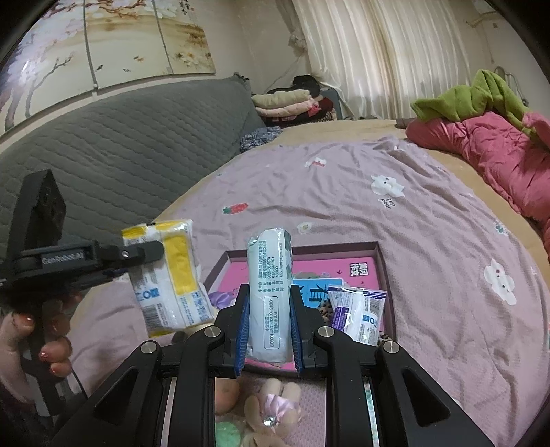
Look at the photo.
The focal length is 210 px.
the spot at (151, 72) z-depth (centimetres): 84
deeper of the spot at (263, 315) and the spot at (410, 162): spot at (410, 162)
bed position in the image: (430, 241)
